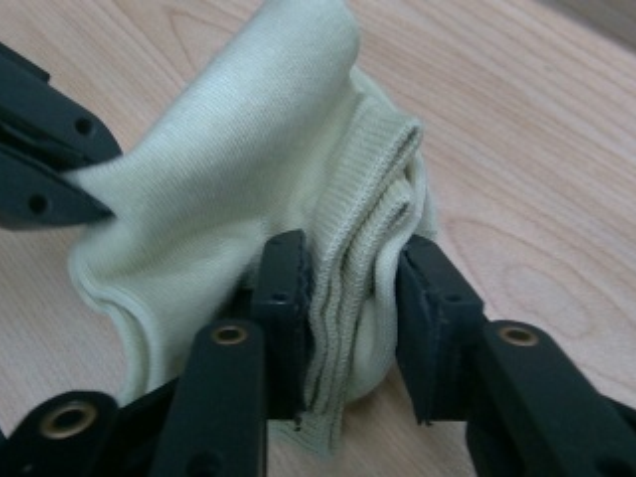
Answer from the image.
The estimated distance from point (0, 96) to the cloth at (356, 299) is 2.6 inches.
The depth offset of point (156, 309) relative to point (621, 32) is -2.6 inches.
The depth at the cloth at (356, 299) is 3.3 inches.
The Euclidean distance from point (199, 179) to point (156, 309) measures 0.9 inches.
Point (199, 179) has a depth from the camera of 2.7 inches.
